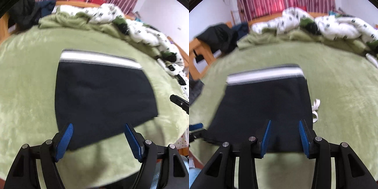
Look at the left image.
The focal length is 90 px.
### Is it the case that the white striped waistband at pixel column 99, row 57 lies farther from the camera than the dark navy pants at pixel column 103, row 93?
yes

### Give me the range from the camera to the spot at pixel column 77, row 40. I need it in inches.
It's about 17.0 in away.

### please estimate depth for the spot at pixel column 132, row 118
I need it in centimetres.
Approximately 20.1 cm.

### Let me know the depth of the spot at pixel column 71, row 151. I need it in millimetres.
The camera is 156 mm from the spot at pixel column 71, row 151.

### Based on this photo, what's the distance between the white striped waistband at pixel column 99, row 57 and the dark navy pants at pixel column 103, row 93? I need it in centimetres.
~13.1 cm

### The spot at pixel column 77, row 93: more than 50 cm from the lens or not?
no

